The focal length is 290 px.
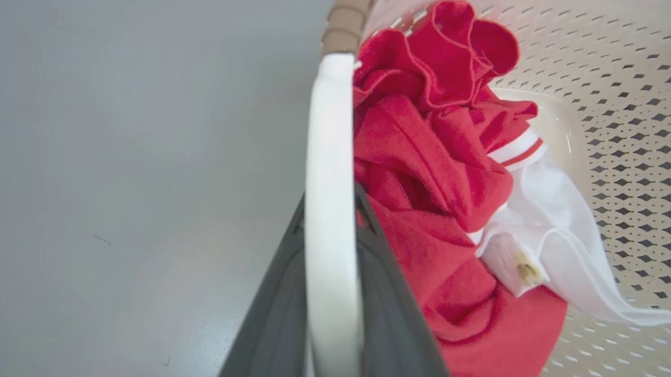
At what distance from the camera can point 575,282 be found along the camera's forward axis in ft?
0.419

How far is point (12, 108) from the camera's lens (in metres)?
0.162

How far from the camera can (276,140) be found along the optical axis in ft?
0.680

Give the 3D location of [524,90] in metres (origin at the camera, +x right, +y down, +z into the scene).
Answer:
(0.153, -0.080, 0.230)

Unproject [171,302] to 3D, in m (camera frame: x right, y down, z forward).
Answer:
(-0.115, 0.080, 0.198)

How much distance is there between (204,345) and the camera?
20.7 centimetres

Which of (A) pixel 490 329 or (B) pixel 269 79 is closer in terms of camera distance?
(A) pixel 490 329

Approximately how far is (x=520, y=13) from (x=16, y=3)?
313 mm

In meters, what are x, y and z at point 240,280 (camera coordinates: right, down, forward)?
(-0.069, 0.066, 0.208)

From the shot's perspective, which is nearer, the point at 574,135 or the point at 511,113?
the point at 511,113

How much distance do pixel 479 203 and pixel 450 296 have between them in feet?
0.129

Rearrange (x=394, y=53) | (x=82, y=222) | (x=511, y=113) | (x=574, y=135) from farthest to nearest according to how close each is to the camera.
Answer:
(x=574, y=135) → (x=82, y=222) → (x=511, y=113) → (x=394, y=53)

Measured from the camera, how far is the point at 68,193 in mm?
175

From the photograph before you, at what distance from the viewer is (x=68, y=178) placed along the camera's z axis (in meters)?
0.175

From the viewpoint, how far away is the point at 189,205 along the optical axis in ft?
0.642

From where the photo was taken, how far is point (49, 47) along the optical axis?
165mm

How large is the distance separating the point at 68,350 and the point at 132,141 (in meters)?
0.151

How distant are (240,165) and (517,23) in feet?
0.646

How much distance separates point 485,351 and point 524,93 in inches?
8.09

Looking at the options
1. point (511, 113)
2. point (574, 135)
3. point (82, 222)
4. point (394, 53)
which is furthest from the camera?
point (574, 135)

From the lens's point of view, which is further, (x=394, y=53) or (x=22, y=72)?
(x=22, y=72)

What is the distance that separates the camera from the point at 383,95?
0.398 feet

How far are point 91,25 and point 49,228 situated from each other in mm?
137
